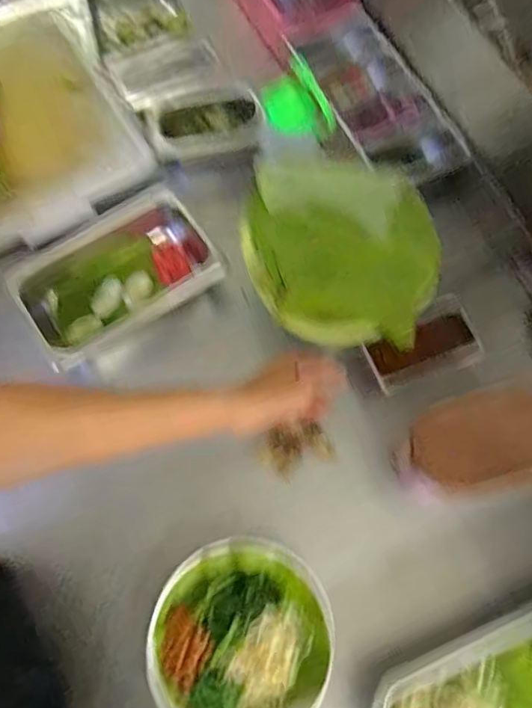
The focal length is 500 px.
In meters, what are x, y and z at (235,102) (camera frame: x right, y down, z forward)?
(-0.046, -0.377, 0.745)

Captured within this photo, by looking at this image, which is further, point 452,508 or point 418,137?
point 418,137

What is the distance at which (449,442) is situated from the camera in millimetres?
523

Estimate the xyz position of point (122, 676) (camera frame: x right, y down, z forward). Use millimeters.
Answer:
(-162, 365, 558)

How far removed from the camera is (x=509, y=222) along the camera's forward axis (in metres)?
0.692

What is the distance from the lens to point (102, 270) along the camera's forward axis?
70.4 cm

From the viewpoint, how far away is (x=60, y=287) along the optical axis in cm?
68.9

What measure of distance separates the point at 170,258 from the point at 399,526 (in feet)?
1.579

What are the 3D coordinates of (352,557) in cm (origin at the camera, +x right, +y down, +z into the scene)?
(10.7, 25.2, 61.2)

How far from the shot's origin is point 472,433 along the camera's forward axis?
51.8cm

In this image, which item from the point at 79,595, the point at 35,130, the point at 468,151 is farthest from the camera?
the point at 35,130

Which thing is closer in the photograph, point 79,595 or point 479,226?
point 79,595

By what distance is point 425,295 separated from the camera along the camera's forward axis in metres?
0.593

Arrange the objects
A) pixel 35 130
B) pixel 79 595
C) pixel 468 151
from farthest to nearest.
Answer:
pixel 35 130 → pixel 468 151 → pixel 79 595

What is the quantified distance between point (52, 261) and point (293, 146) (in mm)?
353

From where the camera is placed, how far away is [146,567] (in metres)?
0.610

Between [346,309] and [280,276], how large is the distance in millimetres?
89

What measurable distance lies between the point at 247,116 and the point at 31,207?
1.139 ft

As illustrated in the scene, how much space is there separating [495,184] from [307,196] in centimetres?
27.9

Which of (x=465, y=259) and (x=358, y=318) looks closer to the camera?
(x=358, y=318)

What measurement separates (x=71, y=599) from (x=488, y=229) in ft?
2.388

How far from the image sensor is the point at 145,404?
46.3 centimetres

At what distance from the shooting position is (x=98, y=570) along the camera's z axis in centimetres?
59.7
